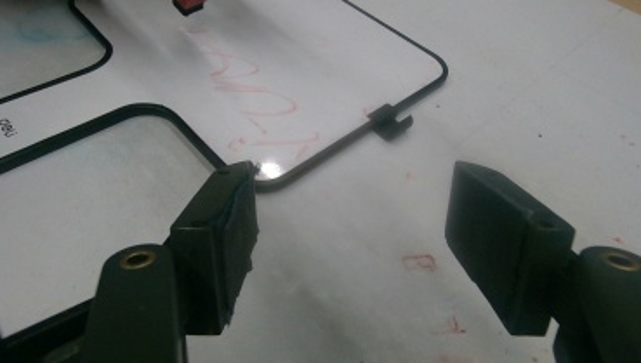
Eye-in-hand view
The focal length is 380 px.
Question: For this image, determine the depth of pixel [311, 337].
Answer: Approx. 13.4 centimeters

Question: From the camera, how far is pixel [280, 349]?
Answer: Approx. 13.0 centimeters

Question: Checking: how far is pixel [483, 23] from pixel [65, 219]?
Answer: Approx. 30.0 centimeters

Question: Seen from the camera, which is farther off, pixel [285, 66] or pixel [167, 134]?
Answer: Pixel [285, 66]

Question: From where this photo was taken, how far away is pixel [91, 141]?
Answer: Approx. 17.5 centimeters

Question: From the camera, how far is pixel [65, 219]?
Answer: Approx. 15.0 centimeters

